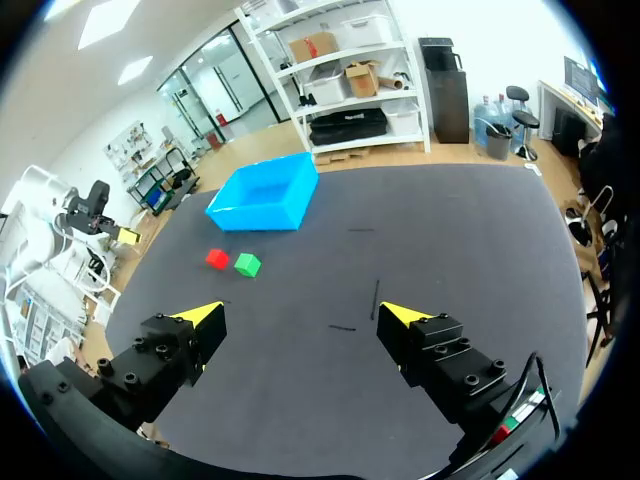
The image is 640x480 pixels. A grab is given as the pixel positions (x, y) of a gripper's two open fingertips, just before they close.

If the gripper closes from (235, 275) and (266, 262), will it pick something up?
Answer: Yes

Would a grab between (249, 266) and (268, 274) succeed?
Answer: No

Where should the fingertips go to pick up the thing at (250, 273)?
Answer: [[243, 281], [258, 254]]

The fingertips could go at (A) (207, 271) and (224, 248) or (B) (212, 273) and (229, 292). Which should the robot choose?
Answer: A

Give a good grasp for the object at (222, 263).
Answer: [[211, 276], [228, 247]]

